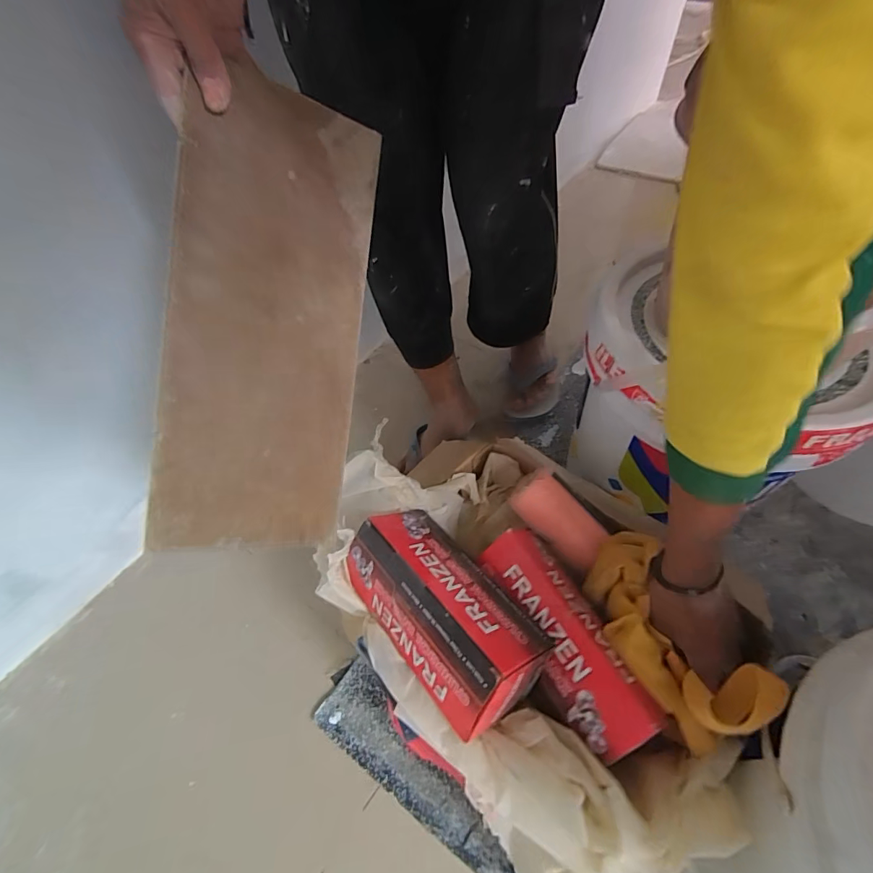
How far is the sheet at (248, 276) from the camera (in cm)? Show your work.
Edge pixels: (248, 60), (205, 547)
Actual size ≈ 39.2 cm
Size in pixels = √((248 - 205)² + (547 - 60)²) = 489 px
Focal length ≈ 440 px
Depth = focal length · actual size / size in pixels = 440 · 39.2 / 489 = 35.3 cm
